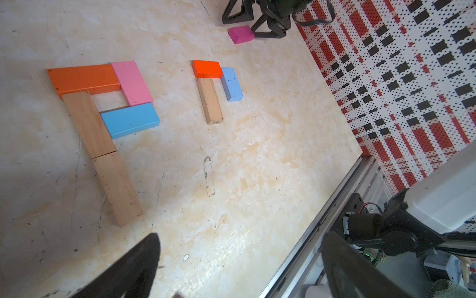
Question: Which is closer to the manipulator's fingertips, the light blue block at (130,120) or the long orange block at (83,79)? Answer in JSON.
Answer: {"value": "light blue block"}

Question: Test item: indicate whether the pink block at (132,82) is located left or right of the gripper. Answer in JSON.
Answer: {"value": "left"}

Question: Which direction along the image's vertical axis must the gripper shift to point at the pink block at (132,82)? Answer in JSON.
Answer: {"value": "up"}

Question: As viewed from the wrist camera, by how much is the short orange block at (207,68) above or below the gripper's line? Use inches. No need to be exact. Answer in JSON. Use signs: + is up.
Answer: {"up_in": 3}

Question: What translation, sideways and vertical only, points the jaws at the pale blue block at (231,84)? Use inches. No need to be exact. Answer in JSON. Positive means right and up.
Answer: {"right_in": -1, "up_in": 2}

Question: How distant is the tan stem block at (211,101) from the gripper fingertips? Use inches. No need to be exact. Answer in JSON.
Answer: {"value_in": 9}

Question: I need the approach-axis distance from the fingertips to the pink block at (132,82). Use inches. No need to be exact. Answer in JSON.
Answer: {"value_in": 7}

